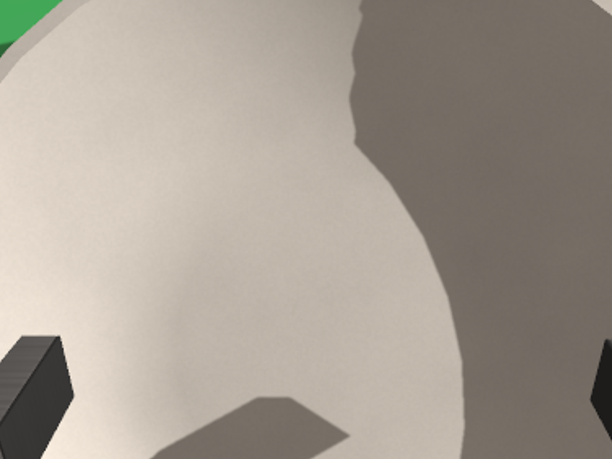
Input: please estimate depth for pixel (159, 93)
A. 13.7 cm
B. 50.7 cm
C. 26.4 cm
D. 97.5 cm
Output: A.
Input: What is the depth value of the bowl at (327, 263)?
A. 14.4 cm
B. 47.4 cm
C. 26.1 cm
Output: A.
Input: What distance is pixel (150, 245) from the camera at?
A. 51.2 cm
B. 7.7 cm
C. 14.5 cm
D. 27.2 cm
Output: C.
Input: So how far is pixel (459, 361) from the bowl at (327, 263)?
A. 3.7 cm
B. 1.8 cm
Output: A.
